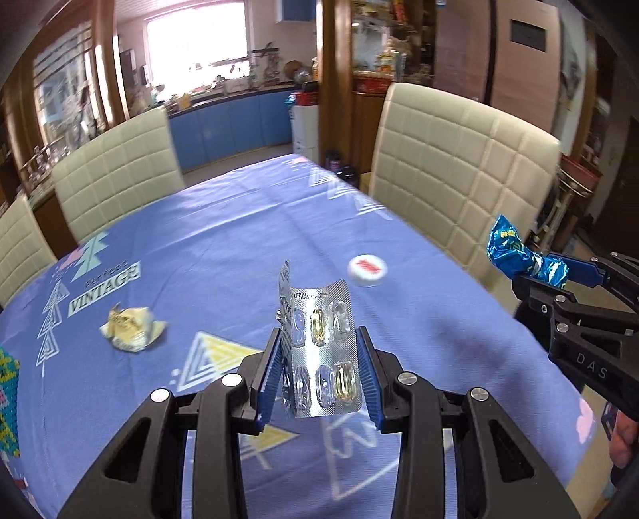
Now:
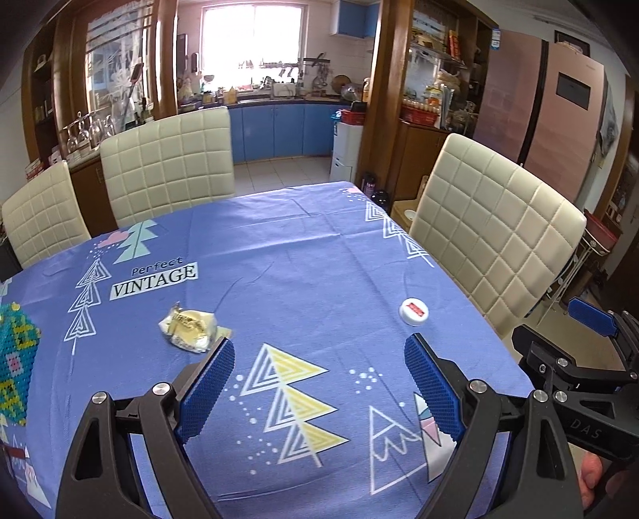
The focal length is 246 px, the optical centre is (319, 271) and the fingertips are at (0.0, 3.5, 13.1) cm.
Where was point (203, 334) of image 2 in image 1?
[139, 331]
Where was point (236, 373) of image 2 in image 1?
[172, 367]
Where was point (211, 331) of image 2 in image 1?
[148, 327]
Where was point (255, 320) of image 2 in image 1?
[190, 308]
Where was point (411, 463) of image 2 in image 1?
[384, 458]
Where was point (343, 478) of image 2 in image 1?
[298, 481]
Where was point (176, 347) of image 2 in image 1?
[118, 350]
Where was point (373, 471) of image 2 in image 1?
[334, 471]
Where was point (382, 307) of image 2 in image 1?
[328, 270]
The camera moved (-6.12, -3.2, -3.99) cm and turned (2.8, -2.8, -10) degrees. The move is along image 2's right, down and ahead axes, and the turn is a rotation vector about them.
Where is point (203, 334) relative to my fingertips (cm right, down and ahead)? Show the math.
Match in image 1: (139, 331)
Lens distortion: too large to triangulate
Depth ≈ 26.0 cm
Right of the camera ≈ -13.7 cm
Down from the camera ≈ 7.4 cm
Offset = (right, down, depth) − fingertips = (-13.7, 7.4, 26.0) − (0.0, 3.5, 13.1) = (-13.7, 3.9, 12.9) cm
Would closing now pinch that exact spot? no
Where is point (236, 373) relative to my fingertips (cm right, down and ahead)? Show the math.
Match in image 1: (172, 367)
Lens distortion: too large to triangulate
Depth ≈ 24.5 cm
Right of the camera ≈ -9.2 cm
Down from the camera ≈ 11.3 cm
Offset = (right, down, depth) − fingertips = (-9.2, 11.3, 24.5) − (0.0, 3.5, 13.1) = (-9.2, 7.8, 11.4) cm
Would closing now pinch that exact spot? no
